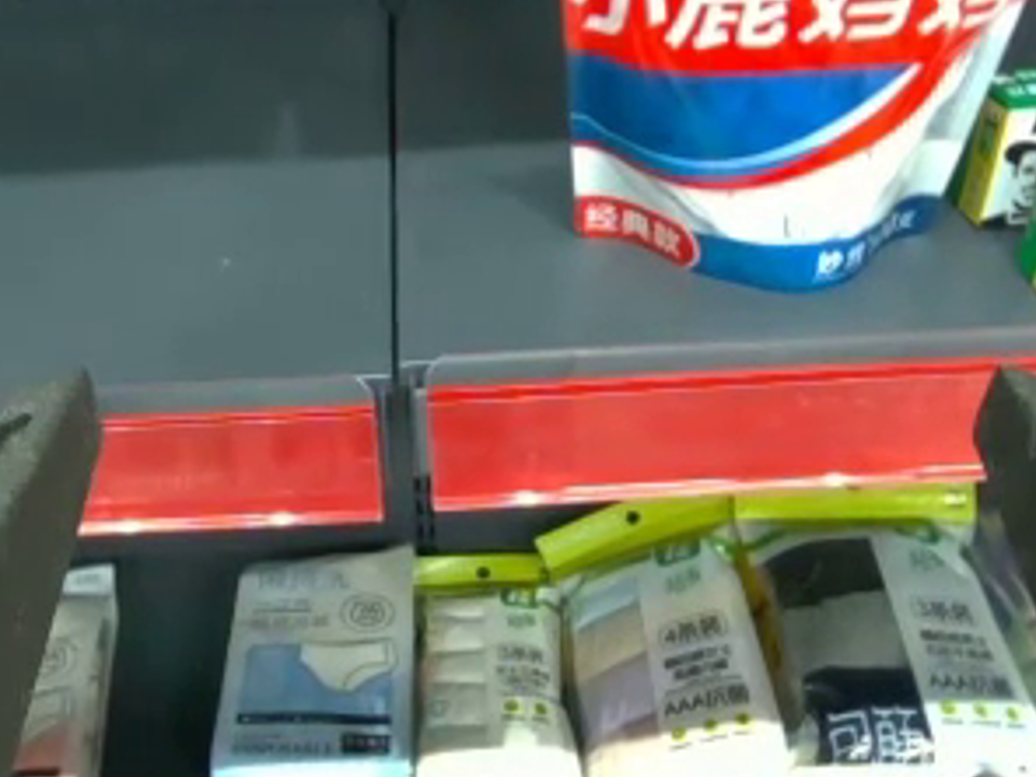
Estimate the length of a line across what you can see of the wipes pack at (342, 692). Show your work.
Physical span ~ 11.5 cm
Opposite edges: (223, 691), (408, 694)
Apparent span = sqrt((408 - 223)**2 + (694 - 691)**2) = 185 px
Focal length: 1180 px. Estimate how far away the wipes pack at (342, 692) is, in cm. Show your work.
Depth = focal length * physical span / apparent span = 1180 * 11.5 / 185 = 73.4 cm
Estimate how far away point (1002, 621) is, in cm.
69.8
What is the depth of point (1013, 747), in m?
0.631
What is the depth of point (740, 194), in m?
0.370
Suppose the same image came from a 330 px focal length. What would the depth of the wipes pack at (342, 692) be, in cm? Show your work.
Depth = focal length * physical span / apparent span = 330 * 11.5 / 185 = 20.5 cm
